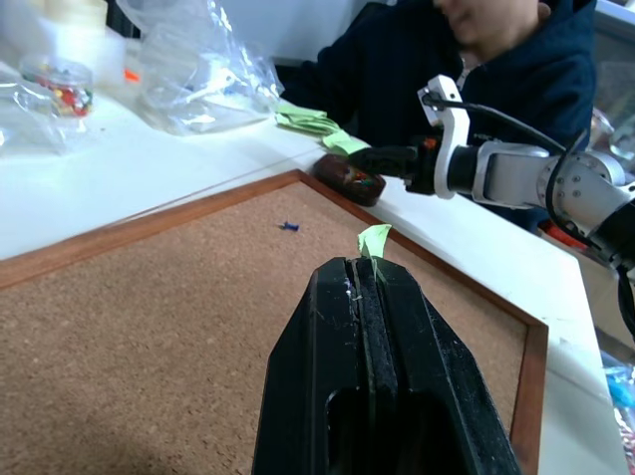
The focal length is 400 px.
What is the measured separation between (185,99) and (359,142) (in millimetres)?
306

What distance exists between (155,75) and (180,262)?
0.982ft

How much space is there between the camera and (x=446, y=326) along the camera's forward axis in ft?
0.232

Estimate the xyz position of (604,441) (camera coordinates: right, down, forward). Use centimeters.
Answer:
(21.4, 15.3, 28.8)

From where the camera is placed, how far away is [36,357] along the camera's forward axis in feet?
0.592

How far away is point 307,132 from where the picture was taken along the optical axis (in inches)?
24.62

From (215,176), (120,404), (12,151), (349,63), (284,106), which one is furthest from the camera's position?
(349,63)

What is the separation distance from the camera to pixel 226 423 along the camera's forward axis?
18.7cm

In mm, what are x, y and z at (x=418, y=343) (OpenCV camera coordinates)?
(16, 17, 62)

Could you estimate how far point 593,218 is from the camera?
1.059 ft

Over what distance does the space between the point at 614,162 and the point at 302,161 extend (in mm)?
333

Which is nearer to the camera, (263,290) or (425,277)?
(263,290)

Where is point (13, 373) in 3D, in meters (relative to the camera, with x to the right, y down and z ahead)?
(-0.135, 0.061, 0.172)

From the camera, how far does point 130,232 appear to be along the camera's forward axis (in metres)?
0.269

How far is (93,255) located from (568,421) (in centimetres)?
35.6

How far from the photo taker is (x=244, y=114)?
0.528 metres

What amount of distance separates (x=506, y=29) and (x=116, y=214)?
64.9cm

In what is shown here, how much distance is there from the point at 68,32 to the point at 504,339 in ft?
1.776

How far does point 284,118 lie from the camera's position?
636 millimetres

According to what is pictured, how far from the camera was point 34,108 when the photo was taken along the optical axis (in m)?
0.366

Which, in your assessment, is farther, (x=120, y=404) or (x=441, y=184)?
(x=441, y=184)

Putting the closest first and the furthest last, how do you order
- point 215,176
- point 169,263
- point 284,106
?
point 169,263
point 215,176
point 284,106

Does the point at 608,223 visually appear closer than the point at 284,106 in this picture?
Yes
